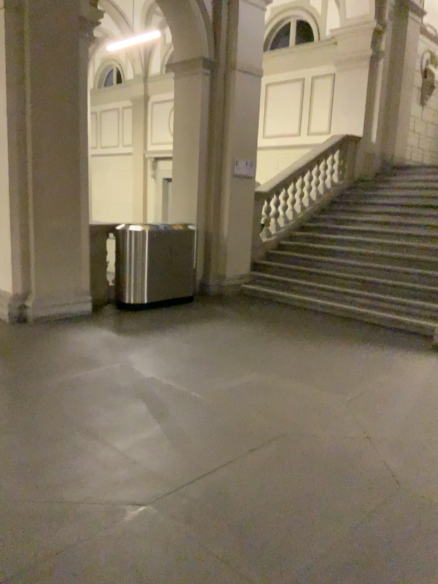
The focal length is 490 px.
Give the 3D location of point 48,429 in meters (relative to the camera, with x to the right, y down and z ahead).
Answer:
(-0.99, 0.84, 2.84)

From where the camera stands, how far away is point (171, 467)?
2502 millimetres

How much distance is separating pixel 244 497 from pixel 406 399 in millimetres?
1744

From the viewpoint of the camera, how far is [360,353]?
14.7ft

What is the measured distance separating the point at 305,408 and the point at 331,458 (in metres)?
0.65

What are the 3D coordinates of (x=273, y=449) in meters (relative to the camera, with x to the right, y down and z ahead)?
(0.31, 0.92, 2.73)

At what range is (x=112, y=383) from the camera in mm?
3564

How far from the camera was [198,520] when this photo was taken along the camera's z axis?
2.10 m

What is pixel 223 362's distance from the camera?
4.12 meters

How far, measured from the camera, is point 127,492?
2.27m

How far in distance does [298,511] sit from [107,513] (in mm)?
850

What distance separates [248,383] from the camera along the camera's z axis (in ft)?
12.1

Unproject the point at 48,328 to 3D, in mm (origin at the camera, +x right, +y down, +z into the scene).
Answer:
(-1702, 429, 4867)

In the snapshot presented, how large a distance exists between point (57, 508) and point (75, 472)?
0.93 feet

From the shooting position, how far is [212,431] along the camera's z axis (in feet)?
9.57

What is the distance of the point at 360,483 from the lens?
243cm

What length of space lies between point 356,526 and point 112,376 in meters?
2.15
